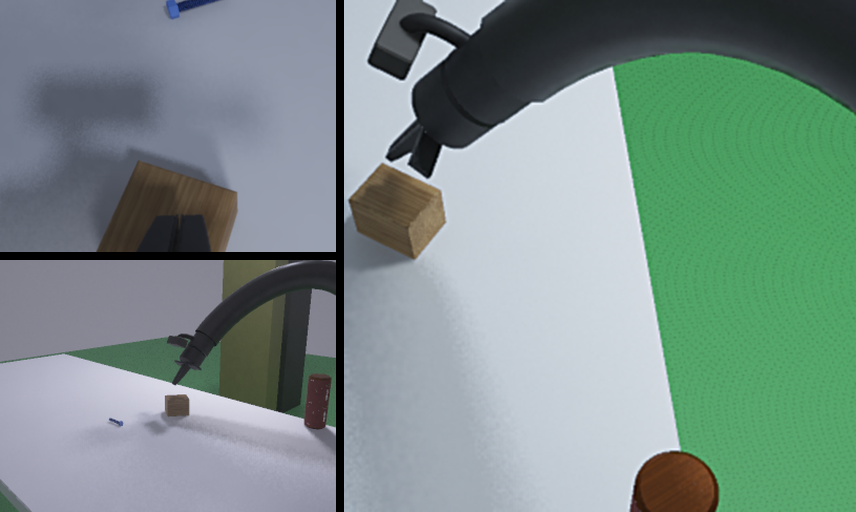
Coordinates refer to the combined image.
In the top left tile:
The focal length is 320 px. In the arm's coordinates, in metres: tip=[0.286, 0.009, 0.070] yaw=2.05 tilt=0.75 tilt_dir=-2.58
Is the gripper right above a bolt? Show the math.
Bolt: pixel (195, 1)
Where the gripper would land if lowered vertically: (193, 235)
Error right in the image ≈ -0.005 m
Error up in the image ≈ 0.175 m
Image right, in the arm's axes = (cos(yaw), sin(yaw)) = (cos(2.05), sin(2.05)) = (-0.461, 0.887)
Image up, in the arm's axes = (-sin(yaw), cos(yaw)) = (-0.887, -0.461)
Move = error right * image right + error up * image up = -0.005 * (-0.461, 0.887) + 0.175 * (-0.887, -0.461) = (-0.153, -0.085) m
Goal = tip + move = (0.286, 0.009) + (-0.153, -0.085) = (0.133, -0.076) m
Distance to move = sqrt((-0.153)^2 + (-0.085)^2) = 0.175 m
Lined up (within 0.02 m)? 0.175 >= 0.02, so no
